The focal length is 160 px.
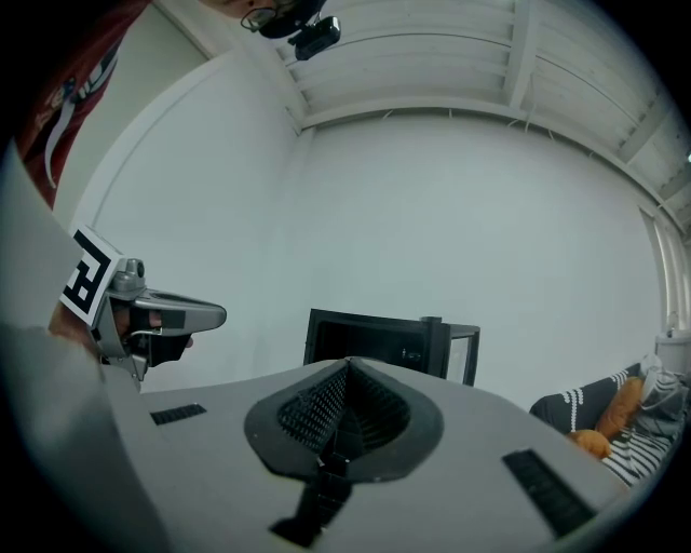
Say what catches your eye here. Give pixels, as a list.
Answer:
- fridge (382,342)

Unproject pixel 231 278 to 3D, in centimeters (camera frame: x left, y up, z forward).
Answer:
(74.8, -1.2, 93.0)

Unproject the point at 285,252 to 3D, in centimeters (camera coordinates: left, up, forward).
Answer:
(44.3, 17.4, 112.8)

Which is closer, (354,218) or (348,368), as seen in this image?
(348,368)

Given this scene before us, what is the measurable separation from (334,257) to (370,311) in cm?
40.9

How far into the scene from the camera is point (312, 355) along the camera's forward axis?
19.05 inches

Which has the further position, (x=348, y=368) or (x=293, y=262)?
(x=293, y=262)

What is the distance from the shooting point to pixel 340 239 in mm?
1060

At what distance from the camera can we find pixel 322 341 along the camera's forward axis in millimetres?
516

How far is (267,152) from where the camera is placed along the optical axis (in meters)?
1.146

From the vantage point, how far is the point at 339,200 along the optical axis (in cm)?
115.9

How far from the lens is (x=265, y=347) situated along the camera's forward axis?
96.9cm

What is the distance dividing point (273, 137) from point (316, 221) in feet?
3.388

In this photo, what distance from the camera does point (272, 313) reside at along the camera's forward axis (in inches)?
40.15

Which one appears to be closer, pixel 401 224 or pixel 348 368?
pixel 348 368

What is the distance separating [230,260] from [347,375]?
1131 millimetres

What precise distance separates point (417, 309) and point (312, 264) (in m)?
0.696

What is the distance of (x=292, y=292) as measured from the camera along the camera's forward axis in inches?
40.66
